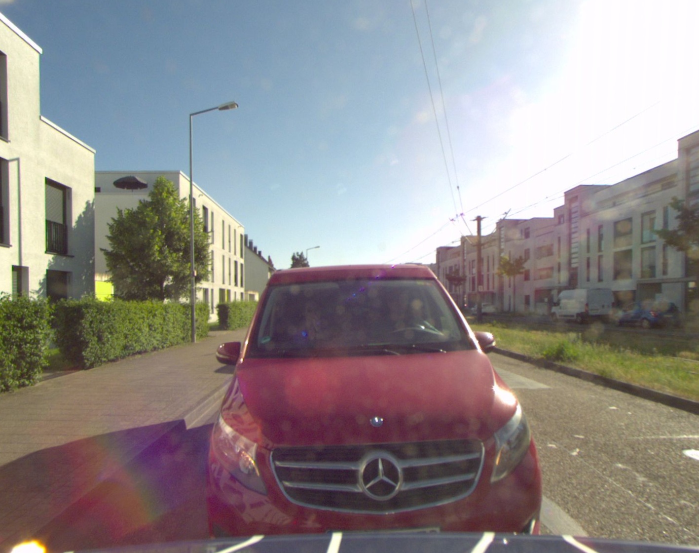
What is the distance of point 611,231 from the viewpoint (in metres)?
41.5

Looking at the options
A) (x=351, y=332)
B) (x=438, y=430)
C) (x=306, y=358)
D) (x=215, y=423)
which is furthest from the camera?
(x=351, y=332)

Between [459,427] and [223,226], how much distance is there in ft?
118

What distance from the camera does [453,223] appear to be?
3089 centimetres

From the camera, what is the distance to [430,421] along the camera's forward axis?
7.70 feet

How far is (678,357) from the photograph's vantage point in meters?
12.4

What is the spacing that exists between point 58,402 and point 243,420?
20.3 feet

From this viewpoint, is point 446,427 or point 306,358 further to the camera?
point 306,358

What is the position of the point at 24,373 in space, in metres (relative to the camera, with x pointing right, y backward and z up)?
(-5.49, -7.32, -1.64)

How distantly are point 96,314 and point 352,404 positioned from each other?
9.26m

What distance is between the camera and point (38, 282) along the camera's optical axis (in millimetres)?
13246

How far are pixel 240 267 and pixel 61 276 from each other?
91.6 feet

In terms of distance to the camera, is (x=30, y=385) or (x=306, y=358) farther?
(x=30, y=385)

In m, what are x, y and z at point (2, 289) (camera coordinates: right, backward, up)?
(-9.33, -11.78, -0.37)

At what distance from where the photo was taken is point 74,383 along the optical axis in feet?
27.6

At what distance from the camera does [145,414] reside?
249 inches

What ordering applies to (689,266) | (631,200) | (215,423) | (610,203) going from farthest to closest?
(610,203)
(631,200)
(689,266)
(215,423)

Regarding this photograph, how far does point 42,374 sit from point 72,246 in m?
8.95

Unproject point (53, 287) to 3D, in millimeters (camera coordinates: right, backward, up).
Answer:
(-9628, -14284, -392)

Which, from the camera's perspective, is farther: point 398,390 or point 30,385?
point 30,385

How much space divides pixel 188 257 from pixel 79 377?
971 cm

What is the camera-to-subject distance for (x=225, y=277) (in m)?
36.9

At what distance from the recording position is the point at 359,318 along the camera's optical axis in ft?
11.2
